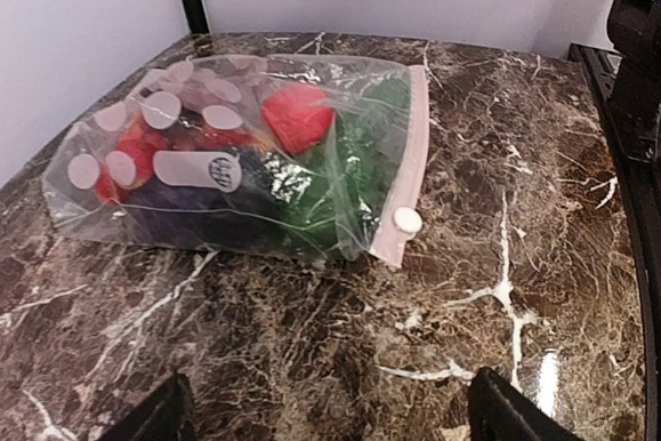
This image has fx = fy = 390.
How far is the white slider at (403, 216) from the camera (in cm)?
20.1
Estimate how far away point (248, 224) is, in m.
0.249
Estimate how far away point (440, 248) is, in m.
0.277
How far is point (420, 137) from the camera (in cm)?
26.7
